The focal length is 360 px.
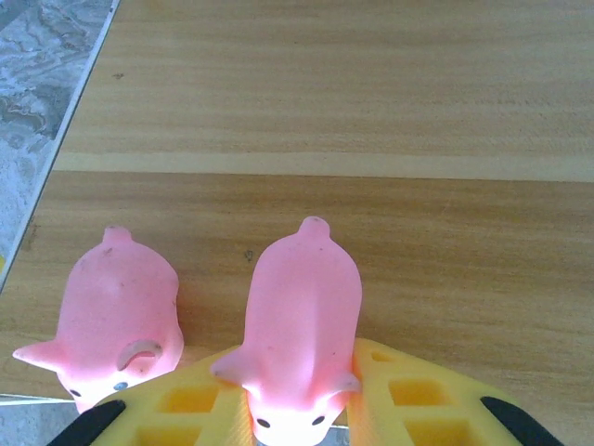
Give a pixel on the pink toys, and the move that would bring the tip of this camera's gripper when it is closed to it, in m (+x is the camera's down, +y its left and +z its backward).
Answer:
(116,311), offset (-0.014, 0.046, 0.004)

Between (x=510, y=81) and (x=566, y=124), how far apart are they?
2.6 centimetres

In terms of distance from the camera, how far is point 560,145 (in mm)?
126

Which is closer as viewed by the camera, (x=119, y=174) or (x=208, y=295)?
(x=208, y=295)

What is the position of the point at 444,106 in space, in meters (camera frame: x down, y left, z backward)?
(-0.044, -0.055, -0.137)

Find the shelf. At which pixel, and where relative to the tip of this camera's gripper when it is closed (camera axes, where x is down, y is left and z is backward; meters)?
[371, 111], offset (-0.078, -0.027, -0.045)

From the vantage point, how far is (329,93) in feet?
0.473

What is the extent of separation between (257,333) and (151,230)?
68 millimetres

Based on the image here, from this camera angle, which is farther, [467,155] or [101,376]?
[467,155]

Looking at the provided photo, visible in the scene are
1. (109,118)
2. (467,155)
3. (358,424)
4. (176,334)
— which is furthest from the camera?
(109,118)

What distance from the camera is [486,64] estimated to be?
143 mm

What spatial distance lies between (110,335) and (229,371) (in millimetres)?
34

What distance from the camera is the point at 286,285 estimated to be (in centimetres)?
7.9

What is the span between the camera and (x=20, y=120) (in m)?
0.372

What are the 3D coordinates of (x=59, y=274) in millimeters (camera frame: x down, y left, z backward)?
(17, 81, -123)

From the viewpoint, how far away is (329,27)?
15.9cm

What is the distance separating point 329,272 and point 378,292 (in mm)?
34

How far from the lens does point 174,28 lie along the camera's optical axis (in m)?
0.168

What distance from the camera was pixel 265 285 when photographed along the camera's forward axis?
8.1 cm
